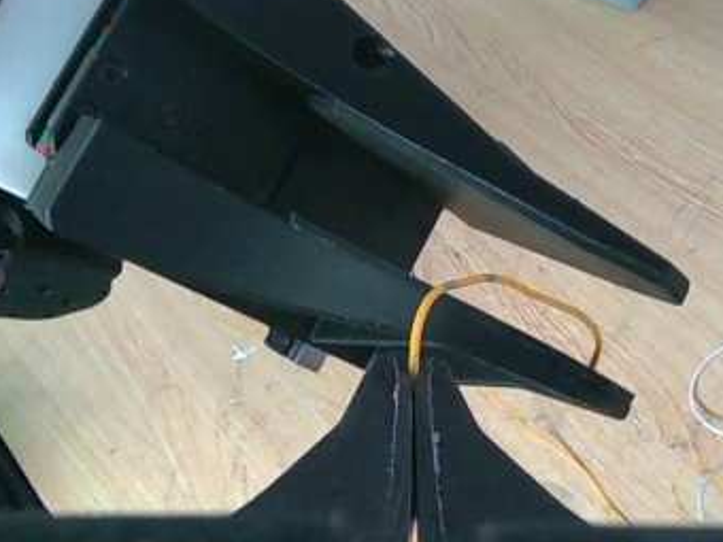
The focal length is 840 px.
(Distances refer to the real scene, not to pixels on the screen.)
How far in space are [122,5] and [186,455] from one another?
0.47 metres

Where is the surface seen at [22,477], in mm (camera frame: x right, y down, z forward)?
(-257, 158, 659)

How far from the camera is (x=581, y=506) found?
1.529 feet

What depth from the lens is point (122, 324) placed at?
67.0cm

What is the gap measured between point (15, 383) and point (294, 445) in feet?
0.89

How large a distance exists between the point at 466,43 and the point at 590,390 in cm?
49.5

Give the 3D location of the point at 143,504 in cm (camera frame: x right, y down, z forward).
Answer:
(-15.2, 16.4, 59.9)

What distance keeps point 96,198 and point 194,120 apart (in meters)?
0.03

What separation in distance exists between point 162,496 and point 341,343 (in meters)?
0.43

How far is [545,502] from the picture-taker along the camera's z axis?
0.08 metres

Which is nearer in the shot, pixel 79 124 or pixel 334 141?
pixel 79 124

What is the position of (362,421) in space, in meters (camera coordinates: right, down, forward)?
(0.000, 0.019, 0.107)

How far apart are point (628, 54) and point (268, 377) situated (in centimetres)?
33.4

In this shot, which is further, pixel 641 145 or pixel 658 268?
pixel 641 145

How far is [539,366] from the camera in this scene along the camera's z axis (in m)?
0.17

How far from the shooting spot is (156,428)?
0.62 metres

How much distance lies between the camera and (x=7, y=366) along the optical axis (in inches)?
27.96

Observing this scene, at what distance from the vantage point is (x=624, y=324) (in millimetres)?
493

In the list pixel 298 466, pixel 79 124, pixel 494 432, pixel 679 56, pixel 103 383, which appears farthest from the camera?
pixel 103 383

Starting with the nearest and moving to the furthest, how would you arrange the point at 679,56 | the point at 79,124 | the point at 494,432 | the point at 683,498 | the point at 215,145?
the point at 79,124 < the point at 215,145 < the point at 683,498 < the point at 494,432 < the point at 679,56

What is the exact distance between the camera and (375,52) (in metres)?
0.18

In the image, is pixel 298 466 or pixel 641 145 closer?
pixel 298 466

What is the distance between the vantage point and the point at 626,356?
48.5cm
